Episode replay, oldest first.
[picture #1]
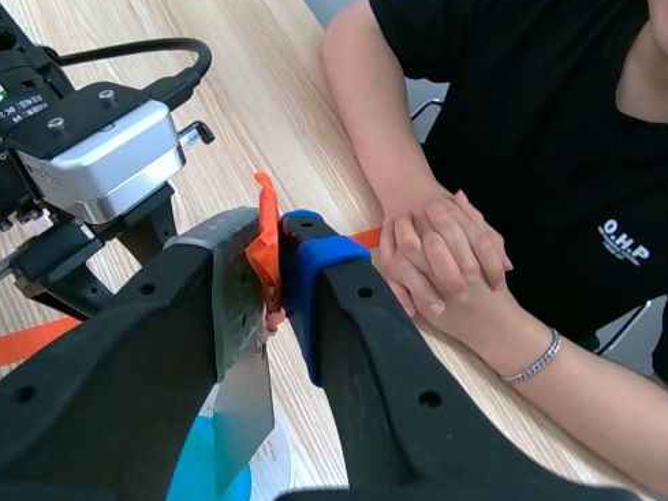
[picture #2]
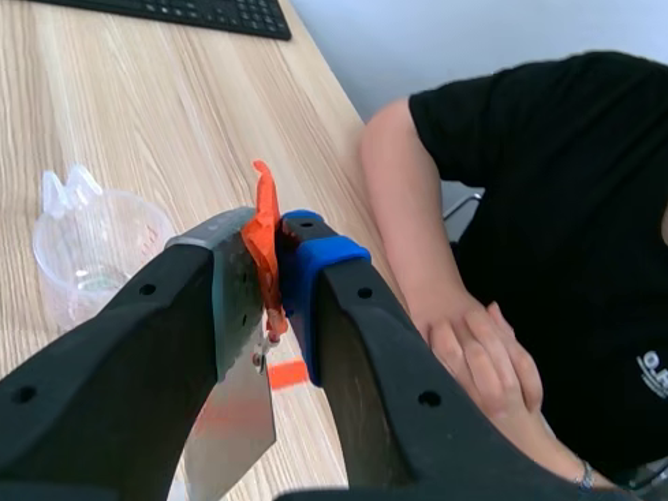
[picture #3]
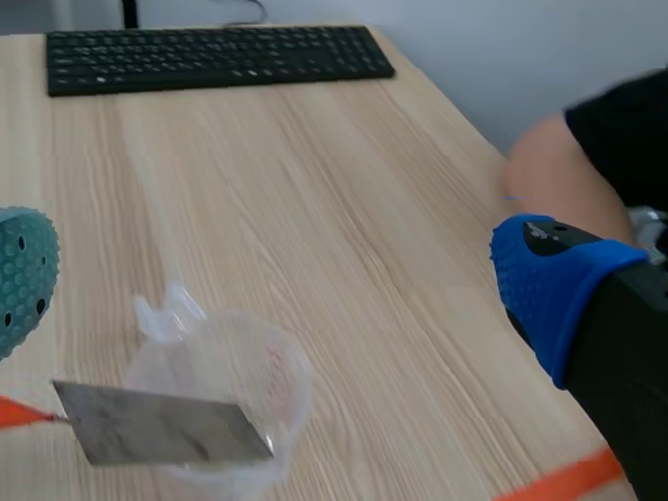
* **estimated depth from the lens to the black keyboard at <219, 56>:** 62.8 centimeters.
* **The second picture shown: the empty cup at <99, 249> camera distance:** 43.1 centimeters.
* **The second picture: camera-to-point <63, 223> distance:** 38.8 centimeters.
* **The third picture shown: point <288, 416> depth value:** 28.9 centimeters.
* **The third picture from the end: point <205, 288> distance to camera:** 10.1 centimeters.
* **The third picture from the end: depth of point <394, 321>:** 8.3 centimeters.
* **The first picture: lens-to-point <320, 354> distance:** 10.7 centimeters.
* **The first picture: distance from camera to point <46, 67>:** 24.4 centimeters.
